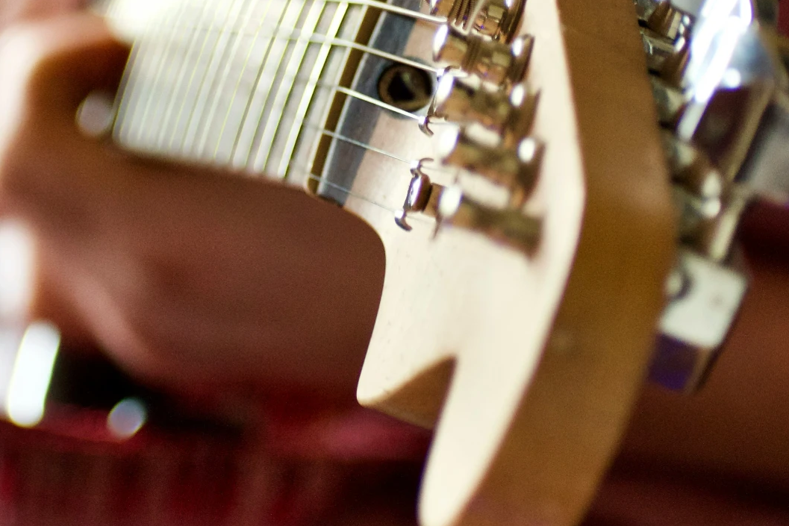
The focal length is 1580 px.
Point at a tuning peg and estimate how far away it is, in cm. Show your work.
Position in the image: (694, 319)
Endpoints: (669, 388), (715, 260)
Apparent span = sqrt((715 - 669)^2 + (388 - 260)^2) = 136 px
Actual span ≈ 2.2 cm
Distance from the camera = focal length * actual span / apparent span = 1580 * 2.2 / 136 = 25.6 cm
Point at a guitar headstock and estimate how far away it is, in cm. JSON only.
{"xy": [569, 185], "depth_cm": 25.0}
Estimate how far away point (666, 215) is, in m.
0.245
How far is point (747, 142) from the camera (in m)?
0.243
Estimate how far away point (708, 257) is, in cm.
25.0
